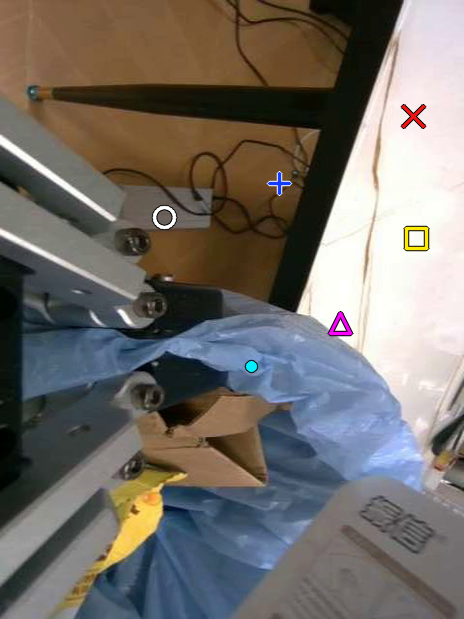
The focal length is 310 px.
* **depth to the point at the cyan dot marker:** 12.2 cm
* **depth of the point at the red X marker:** 30.7 cm
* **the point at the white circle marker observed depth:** 101.8 cm
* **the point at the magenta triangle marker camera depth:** 37.1 cm
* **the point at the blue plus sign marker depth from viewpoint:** 125.2 cm
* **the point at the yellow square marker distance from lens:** 38.4 cm
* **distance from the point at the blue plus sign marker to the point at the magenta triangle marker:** 102.2 cm
